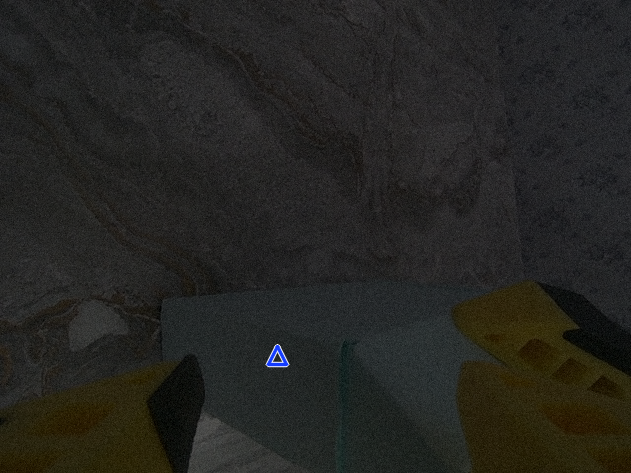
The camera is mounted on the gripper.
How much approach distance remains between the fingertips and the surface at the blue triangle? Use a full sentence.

For the fingertips to be even with the surface at the blue triangle, the arm must advance 27mm.

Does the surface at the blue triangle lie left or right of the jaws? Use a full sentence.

With respect to the fingers, the surface at the blue triangle is located on the left.

